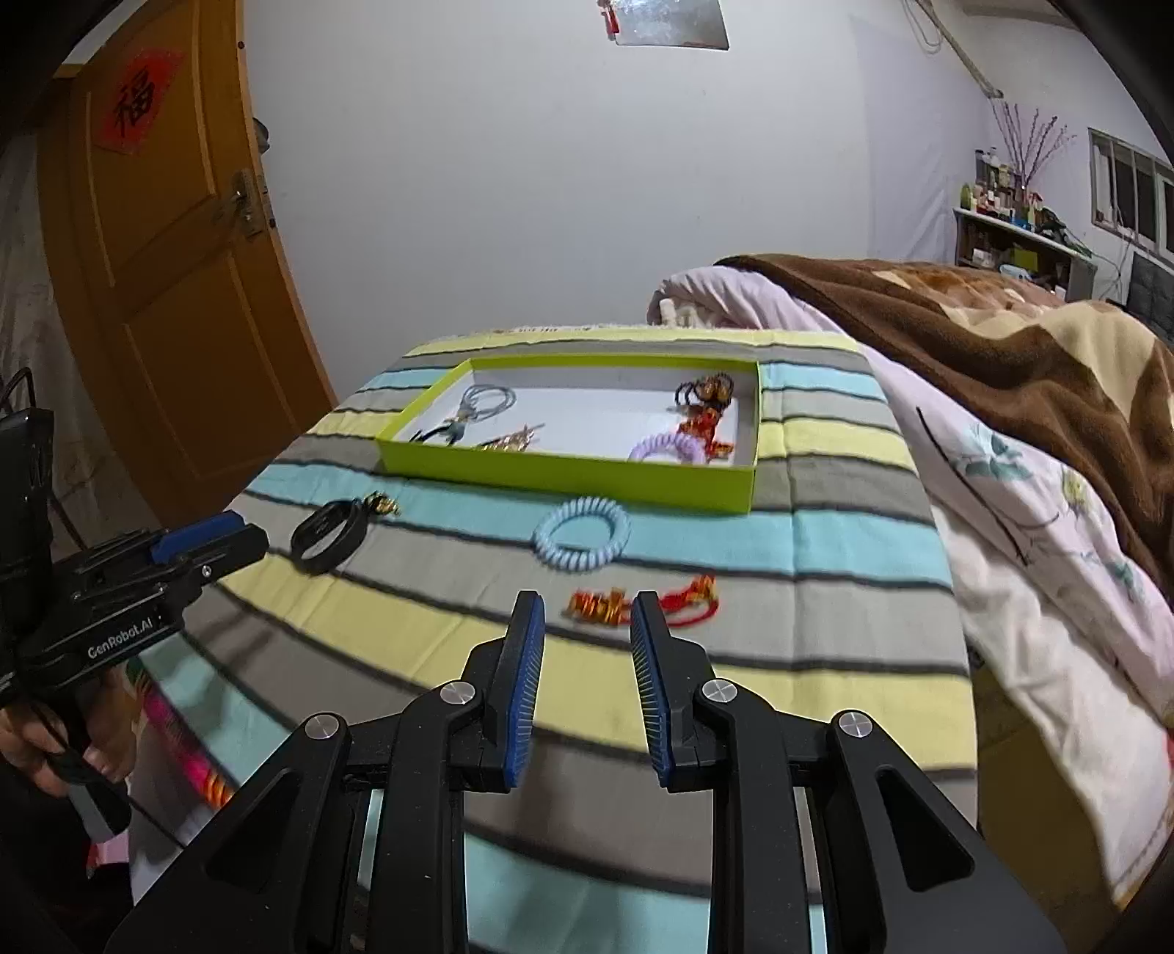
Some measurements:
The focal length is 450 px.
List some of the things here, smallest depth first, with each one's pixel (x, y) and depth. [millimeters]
red hair tie: [693, 605], 213 mm
light blue coil hair tie: [557, 557], 244 mm
black hair tie: [354, 516], 290 mm
purple coil hair tie: [690, 448], 293 mm
gold hair clip: [520, 440], 342 mm
green shallow box: [592, 409], 374 mm

